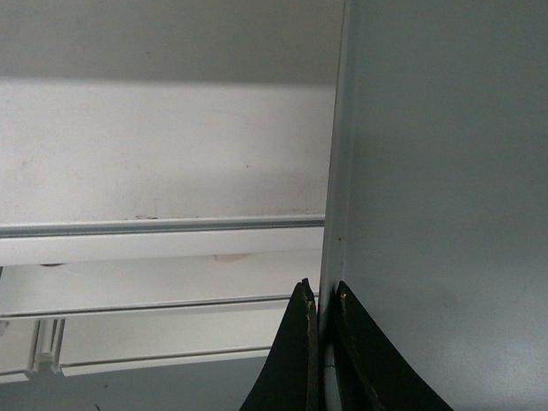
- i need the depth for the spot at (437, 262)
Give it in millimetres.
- Roughly 106 mm from the viewpoint.
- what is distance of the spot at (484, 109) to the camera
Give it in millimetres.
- Approximately 124 mm.
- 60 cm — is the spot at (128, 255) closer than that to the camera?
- Yes.
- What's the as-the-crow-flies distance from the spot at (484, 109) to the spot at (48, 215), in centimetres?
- The distance is about 27.0 cm.
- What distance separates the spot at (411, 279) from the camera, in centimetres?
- 10.4 cm from the camera.
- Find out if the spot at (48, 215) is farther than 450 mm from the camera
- No.
